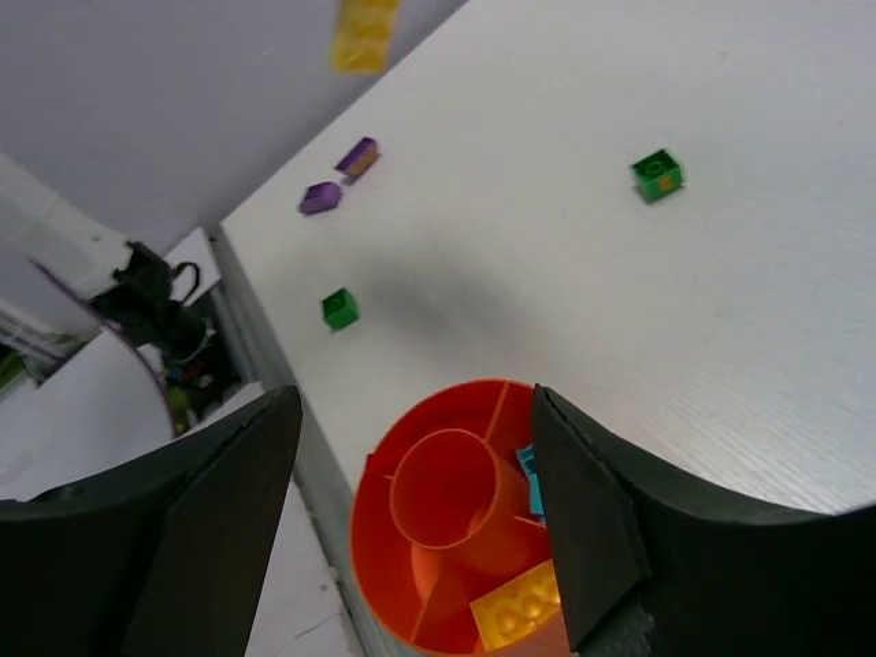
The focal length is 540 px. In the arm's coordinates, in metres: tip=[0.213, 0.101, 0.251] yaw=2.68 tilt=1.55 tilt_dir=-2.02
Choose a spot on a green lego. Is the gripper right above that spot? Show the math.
Green lego: at (659, 174)
Where the gripper would land: (608, 586)
Gap right in the image: about 0.104 m
Gap up in the image: about 0.304 m
Image right, in the arm's axes = (cos(yaw), sin(yaw)) = (cos(2.68), sin(2.68)) = (-0.895, 0.445)
Image up, in the arm's axes = (-sin(yaw), cos(yaw)) = (-0.445, -0.895)
Move = gap right * image right + gap up * image up = 0.104 * (-0.895, 0.445) + 0.304 * (-0.445, -0.895) = (-0.228, -0.226) m
Goal = tip + move = (0.213, 0.101) + (-0.228, -0.226) = (-0.015, -0.125) m
Length of the move = sqrt((-0.228)^2 + (-0.226)^2) = 0.321 m
Lined up (within 0.02 m)? 0.321 >= 0.02, so no
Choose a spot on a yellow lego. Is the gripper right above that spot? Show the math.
Yellow lego: at (366, 21)
Where the gripper would land: (608, 586)
Gap right in the image: about -0.025 m
Gap up in the image: about 0.218 m
Image right, in the arm's axes = (cos(yaw), sin(yaw)) = (cos(2.68), sin(2.68)) = (-0.895, 0.445)
Image up, in the arm's axes = (-sin(yaw), cos(yaw)) = (-0.445, -0.895)
Move = gap right * image right + gap up * image up = -0.025 * (-0.895, 0.445) + 0.218 * (-0.445, -0.895) = (-0.075, -0.206) m
Goal = tip + move = (0.213, 0.101) + (-0.075, -0.206) = (0.138, -0.105) m
Length of the move = sqrt((-0.075)^2 + (-0.206)^2) = 0.219 m
Lined up (within 0.02 m)? 0.219 >= 0.02, so no
